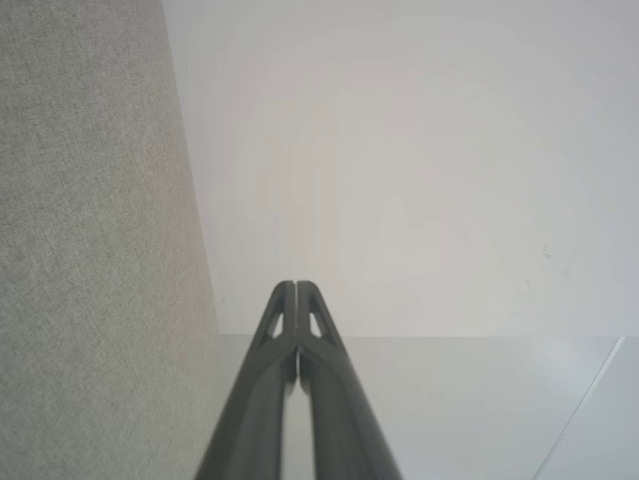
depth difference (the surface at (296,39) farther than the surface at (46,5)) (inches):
13.2
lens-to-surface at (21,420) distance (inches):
6.3
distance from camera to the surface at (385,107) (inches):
21.1
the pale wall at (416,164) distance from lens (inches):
22.5
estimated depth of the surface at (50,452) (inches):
7.0
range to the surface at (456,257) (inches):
25.0
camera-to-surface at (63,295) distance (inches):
7.3
